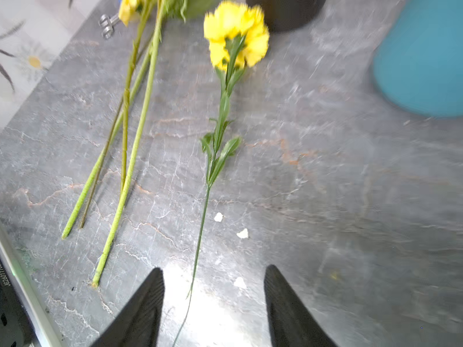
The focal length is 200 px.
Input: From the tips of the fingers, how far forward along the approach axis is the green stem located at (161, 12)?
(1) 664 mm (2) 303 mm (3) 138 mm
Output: (2) 303 mm
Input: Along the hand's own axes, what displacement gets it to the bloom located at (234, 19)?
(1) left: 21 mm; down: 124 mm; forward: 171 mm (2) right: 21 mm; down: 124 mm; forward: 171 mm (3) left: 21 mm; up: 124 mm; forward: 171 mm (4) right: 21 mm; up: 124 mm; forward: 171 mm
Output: (4) right: 21 mm; up: 124 mm; forward: 171 mm
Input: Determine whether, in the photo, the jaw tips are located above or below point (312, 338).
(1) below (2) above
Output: (2) above
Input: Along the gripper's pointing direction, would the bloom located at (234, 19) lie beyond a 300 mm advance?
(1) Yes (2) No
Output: (2) No
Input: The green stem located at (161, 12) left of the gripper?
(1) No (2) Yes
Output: (2) Yes
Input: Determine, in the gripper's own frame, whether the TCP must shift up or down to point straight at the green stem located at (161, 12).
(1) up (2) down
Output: (1) up
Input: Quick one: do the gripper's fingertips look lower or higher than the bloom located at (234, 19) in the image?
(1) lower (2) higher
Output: (1) lower
